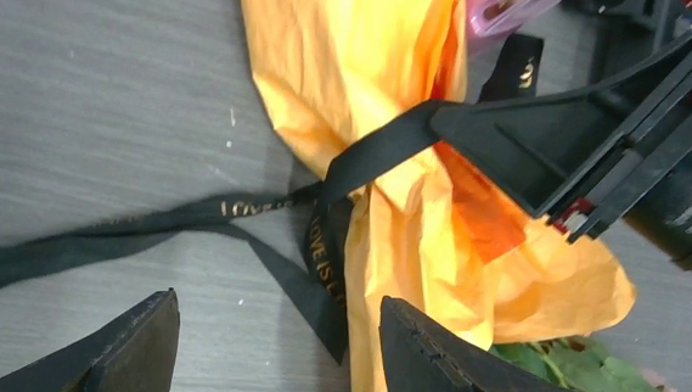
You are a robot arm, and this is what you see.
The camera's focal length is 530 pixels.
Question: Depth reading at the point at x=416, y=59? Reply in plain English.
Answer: 338 millimeters from the camera.

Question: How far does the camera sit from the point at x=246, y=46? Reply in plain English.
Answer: 344 millimeters.

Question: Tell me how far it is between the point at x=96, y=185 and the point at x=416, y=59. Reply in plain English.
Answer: Straight line: 209 millimeters.

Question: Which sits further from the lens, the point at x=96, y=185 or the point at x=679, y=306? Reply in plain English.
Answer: Looks like the point at x=679, y=306.

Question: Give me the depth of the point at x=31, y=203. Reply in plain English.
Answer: 282 millimeters, roughly.

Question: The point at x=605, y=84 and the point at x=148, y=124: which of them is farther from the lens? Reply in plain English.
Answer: The farther one is the point at x=148, y=124.

